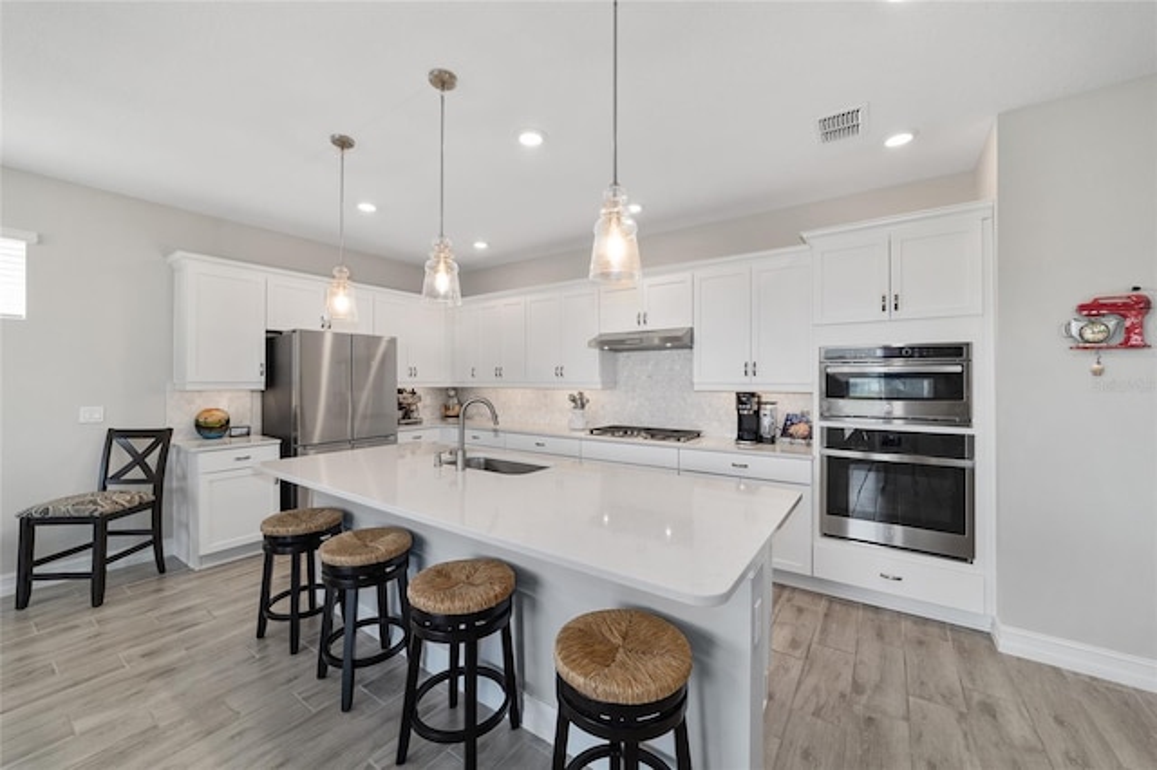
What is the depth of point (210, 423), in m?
3.779
